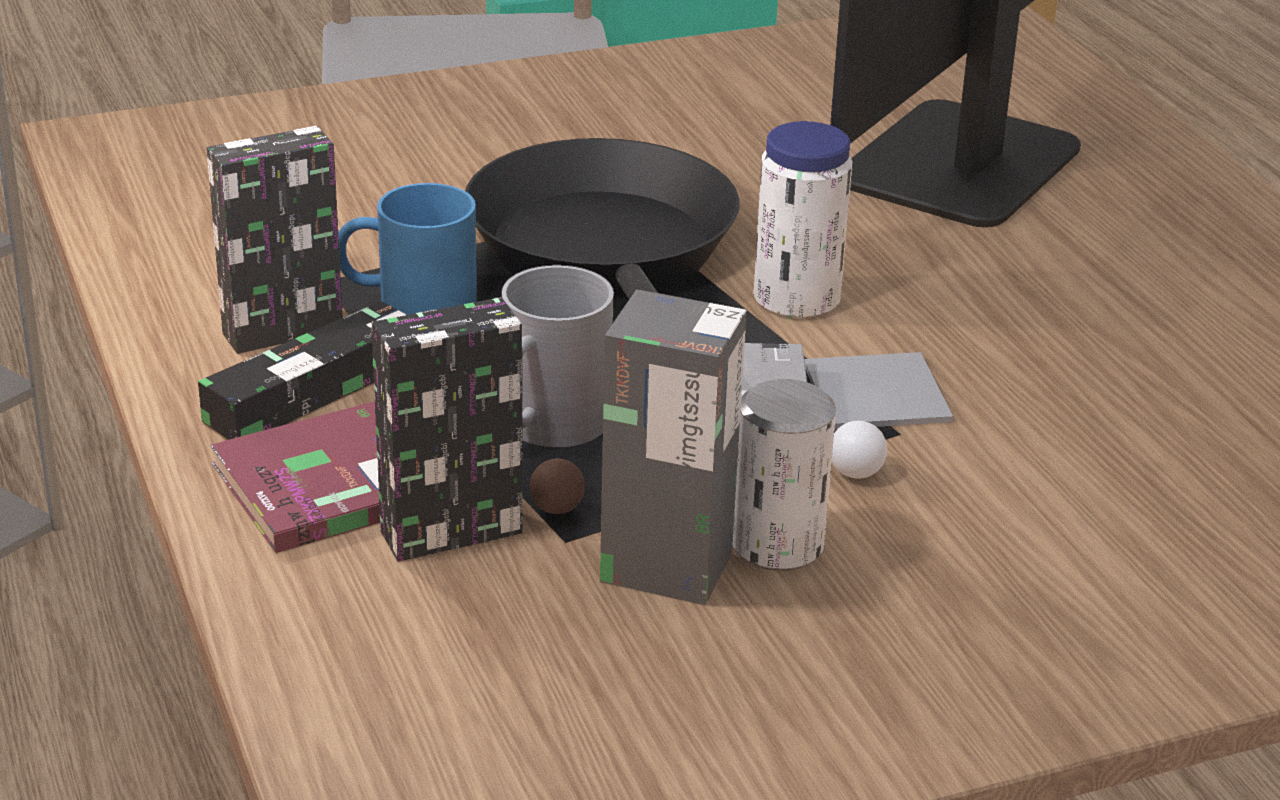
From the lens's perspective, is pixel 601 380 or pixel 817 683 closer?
pixel 817 683

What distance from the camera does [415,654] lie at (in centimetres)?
146.9

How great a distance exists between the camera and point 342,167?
6.801 feet

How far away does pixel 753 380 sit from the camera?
1.72 m

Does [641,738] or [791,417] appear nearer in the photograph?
[641,738]

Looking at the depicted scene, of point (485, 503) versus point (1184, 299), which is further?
point (1184, 299)

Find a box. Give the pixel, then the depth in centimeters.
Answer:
[670,444], 146.2 centimeters

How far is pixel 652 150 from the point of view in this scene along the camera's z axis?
2026 millimetres

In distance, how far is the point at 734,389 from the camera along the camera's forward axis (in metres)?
1.48

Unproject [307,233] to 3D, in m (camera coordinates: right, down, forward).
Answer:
(-0.263, -0.132, 1.761)

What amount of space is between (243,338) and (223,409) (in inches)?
5.03

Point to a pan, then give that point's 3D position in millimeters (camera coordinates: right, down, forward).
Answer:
(604, 210), at (-32, -171, 2003)

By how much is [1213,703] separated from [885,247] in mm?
636

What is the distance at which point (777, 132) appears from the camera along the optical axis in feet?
5.94

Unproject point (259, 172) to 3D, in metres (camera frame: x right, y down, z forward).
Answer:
(-0.293, -0.175, 1.714)

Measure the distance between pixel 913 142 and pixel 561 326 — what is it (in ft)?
2.05

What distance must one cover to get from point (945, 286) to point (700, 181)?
0.806 ft

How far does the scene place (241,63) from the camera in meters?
4.48

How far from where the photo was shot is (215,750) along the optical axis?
273.3cm
